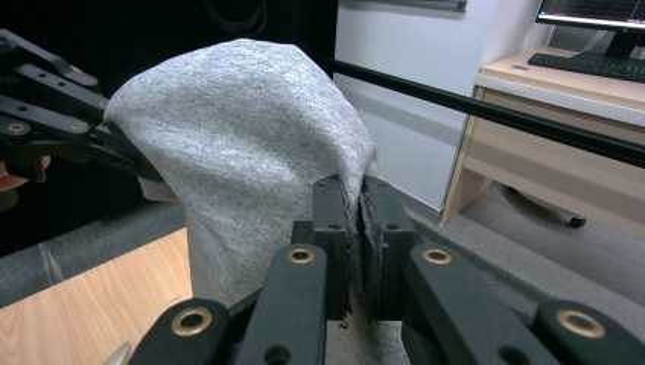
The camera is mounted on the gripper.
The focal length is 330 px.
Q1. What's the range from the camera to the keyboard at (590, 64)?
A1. ~118.9cm

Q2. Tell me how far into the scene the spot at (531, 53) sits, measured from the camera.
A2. ~136.8cm

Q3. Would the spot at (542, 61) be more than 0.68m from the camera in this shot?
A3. Yes

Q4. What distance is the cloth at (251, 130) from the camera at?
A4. ~12.6cm

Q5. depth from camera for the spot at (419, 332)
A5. ~6.9cm

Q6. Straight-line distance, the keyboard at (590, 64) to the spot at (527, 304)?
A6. ~90.3cm

